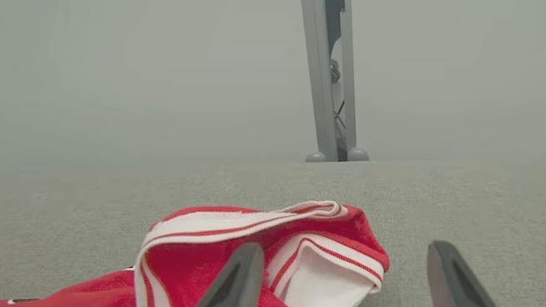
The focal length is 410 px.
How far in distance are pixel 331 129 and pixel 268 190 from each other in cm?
36.5

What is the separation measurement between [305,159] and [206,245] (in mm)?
584

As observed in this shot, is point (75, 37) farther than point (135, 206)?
Yes

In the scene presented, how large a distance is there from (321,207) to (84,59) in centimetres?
65.5

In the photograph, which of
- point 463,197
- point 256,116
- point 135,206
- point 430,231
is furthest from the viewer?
point 256,116

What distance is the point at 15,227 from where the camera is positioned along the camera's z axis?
0.401m

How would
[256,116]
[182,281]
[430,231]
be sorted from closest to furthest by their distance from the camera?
[182,281] → [430,231] → [256,116]

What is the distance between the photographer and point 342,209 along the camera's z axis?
8.35 inches

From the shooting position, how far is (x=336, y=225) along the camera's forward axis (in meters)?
0.214

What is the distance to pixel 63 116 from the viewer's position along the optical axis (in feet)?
2.646

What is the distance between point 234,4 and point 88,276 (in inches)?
19.01

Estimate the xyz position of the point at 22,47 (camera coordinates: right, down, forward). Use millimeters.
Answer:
(-401, -166, 763)

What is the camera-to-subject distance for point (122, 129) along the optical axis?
0.799 meters

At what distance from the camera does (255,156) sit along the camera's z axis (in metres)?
0.781

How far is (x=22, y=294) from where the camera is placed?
1.015 ft

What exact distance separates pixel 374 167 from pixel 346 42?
30.8 centimetres

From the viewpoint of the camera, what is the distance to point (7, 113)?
0.822m

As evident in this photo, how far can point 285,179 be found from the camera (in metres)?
0.423

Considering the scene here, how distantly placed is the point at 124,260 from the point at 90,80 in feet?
1.716

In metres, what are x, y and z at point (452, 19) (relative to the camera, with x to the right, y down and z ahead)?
(0.269, -0.202, 0.620)

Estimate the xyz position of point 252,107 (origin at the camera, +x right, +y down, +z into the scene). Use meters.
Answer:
(-0.034, -0.076, 0.740)

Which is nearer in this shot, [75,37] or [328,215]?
[328,215]

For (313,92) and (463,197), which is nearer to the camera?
(463,197)
